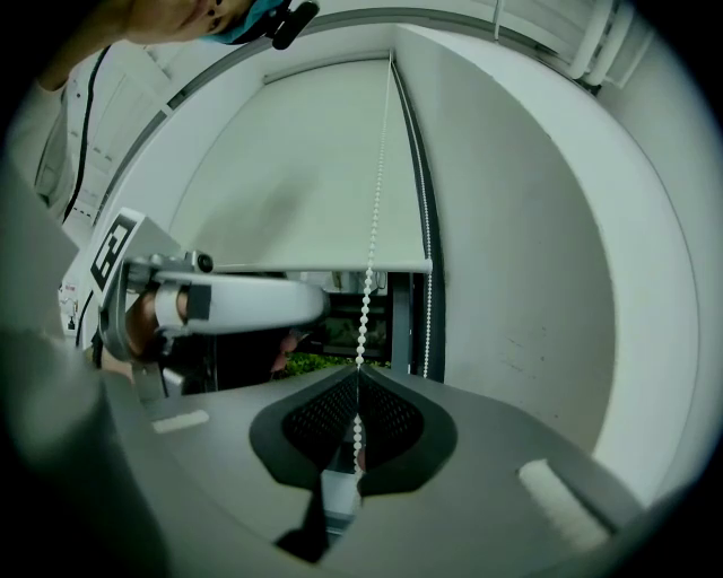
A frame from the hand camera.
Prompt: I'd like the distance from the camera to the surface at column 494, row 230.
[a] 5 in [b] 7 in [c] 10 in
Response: a

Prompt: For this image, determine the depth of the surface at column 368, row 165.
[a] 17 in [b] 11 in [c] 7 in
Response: b

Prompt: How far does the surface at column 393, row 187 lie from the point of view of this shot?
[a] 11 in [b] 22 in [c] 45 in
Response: a

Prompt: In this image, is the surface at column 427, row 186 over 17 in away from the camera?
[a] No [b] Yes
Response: a

